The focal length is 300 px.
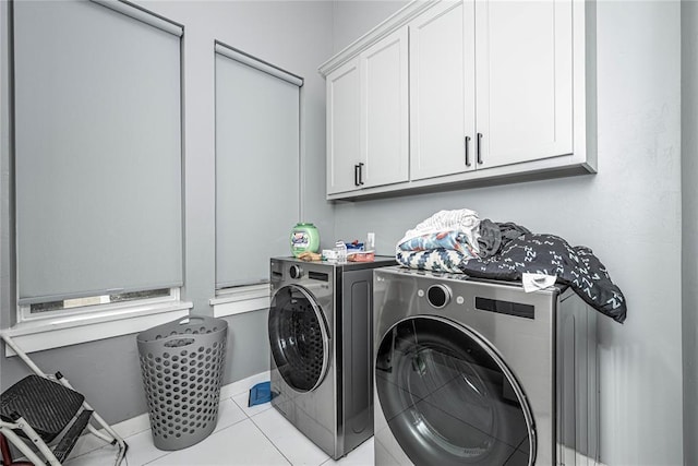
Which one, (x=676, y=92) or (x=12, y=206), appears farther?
(x=12, y=206)

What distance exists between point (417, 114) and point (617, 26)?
858mm

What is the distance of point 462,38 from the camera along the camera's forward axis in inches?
55.2

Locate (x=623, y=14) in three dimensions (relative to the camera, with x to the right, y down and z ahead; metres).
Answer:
(1.12, -0.89, 1.21)

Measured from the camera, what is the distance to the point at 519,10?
48.0 inches

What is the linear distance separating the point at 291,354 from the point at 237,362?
1.90 ft

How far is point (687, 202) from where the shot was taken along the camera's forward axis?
98cm

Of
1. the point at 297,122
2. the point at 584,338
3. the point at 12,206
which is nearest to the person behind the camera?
the point at 584,338

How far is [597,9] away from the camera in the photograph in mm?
1262

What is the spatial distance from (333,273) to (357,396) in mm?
650

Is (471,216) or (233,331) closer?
(471,216)

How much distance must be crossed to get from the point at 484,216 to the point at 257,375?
6.07ft

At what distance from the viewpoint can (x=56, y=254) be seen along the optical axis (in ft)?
4.66

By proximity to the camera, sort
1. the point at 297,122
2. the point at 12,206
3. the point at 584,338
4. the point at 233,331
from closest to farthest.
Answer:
the point at 584,338 < the point at 12,206 < the point at 233,331 < the point at 297,122

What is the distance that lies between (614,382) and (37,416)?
2.28m

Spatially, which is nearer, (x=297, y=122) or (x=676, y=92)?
(x=676, y=92)

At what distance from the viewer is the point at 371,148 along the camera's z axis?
187 centimetres

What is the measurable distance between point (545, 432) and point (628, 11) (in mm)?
1608

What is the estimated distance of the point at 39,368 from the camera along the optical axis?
1.37 meters

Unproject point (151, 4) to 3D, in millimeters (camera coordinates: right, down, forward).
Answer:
(-1089, -1254, 1631)

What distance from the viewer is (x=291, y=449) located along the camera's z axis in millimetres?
1500

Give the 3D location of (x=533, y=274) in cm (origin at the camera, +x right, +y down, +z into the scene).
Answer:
(53, 12, 85)

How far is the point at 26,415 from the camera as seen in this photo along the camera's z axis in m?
1.08
